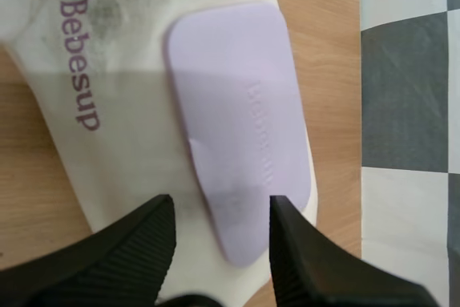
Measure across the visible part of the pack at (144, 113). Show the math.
True span ≈ 11.6 cm
Edge pixels: (50, 131), (297, 85)
Span in pixels = √((297 − 50)² + (131 − 85)²) = 251 px
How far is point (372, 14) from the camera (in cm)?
35.2
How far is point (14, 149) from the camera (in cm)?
15.0
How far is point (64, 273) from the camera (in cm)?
6.0
